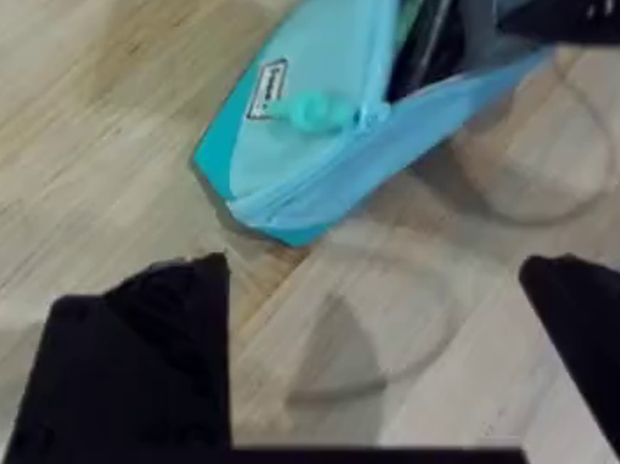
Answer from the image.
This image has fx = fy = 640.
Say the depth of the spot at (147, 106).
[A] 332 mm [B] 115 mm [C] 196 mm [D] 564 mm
[A] 332 mm
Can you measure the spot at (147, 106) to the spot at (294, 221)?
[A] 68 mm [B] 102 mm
[B] 102 mm
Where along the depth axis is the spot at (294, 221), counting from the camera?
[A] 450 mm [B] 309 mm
[B] 309 mm
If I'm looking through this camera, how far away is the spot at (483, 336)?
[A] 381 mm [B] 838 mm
[A] 381 mm
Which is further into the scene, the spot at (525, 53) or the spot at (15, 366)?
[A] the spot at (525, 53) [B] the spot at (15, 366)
[A] the spot at (525, 53)
